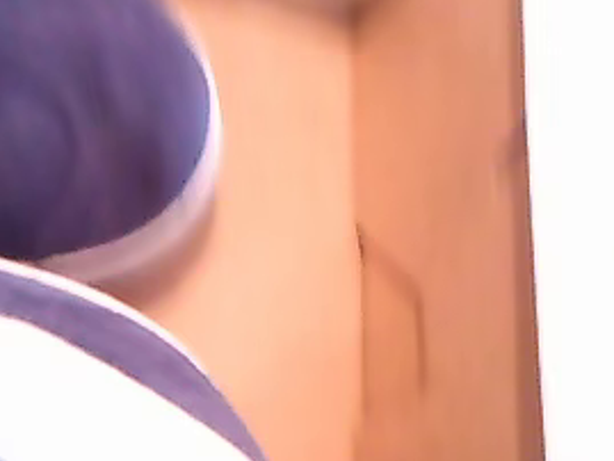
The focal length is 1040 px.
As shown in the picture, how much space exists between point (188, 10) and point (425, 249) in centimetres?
8.8

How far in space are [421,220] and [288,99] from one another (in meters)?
0.06

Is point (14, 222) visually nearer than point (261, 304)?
Yes

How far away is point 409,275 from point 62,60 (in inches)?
3.74

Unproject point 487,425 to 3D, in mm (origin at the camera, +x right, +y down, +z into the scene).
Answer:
(35, 38, 202)

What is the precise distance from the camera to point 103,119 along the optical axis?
0.19m

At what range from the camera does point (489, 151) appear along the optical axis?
0.715 ft

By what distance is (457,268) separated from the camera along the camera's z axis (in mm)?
221

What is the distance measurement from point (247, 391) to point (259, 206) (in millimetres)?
47

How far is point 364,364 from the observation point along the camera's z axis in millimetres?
252

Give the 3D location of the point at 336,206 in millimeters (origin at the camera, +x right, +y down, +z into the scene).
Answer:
(8, -6, 266)

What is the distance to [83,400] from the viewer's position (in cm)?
9.7

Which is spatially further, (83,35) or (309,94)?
(309,94)

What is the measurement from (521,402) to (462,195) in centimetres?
5.1

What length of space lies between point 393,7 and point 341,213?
0.175 feet

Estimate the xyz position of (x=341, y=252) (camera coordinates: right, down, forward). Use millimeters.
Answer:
(9, 6, 262)

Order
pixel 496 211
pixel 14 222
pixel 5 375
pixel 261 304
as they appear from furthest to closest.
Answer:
pixel 261 304, pixel 496 211, pixel 14 222, pixel 5 375

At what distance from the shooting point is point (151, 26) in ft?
0.68

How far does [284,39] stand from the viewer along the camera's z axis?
0.28 m

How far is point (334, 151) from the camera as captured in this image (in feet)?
0.89

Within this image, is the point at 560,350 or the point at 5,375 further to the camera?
the point at 560,350

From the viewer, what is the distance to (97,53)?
19.3 cm

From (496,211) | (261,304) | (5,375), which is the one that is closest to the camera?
(5,375)
